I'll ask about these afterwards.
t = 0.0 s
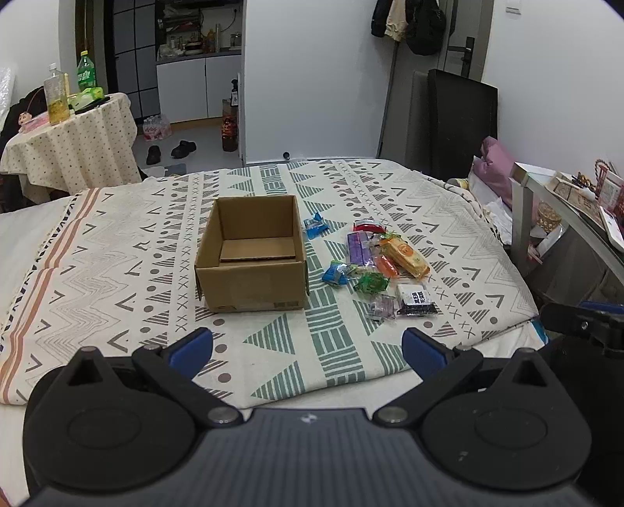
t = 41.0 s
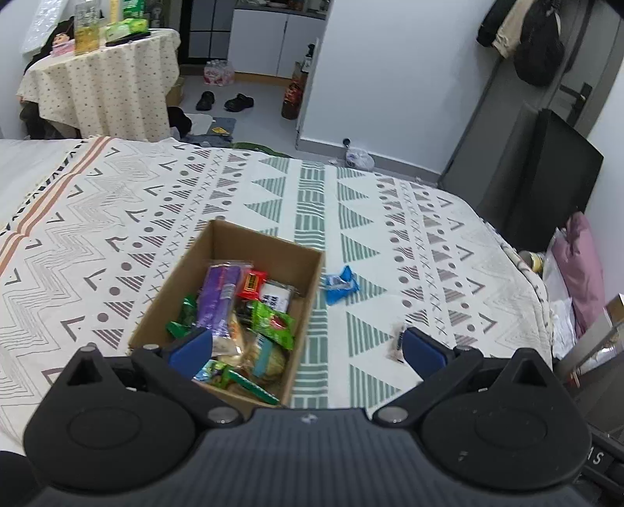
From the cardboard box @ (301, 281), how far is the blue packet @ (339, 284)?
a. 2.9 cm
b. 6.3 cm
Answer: b
